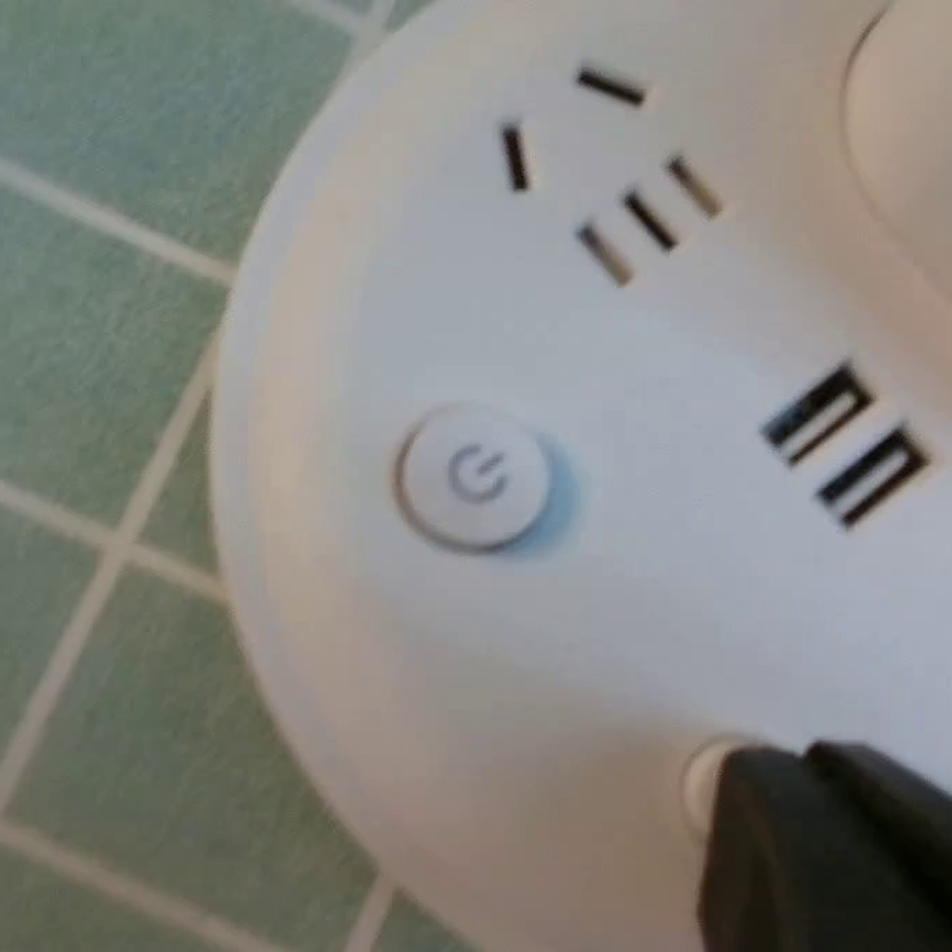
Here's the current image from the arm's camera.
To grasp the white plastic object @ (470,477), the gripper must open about 0.6 inches.
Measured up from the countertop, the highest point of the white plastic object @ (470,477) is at 1.3 inches.
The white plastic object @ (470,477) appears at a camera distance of 5.0 inches.
